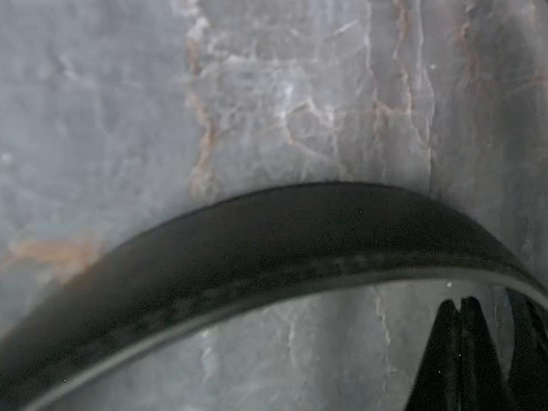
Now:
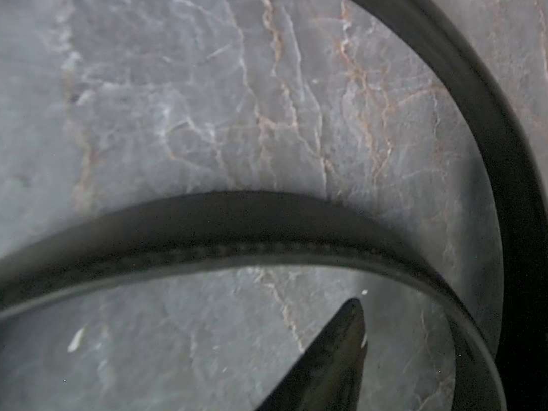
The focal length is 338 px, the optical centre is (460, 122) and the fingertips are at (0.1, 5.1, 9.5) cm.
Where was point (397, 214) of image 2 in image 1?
[488, 209]
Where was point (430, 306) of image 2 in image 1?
[503, 299]
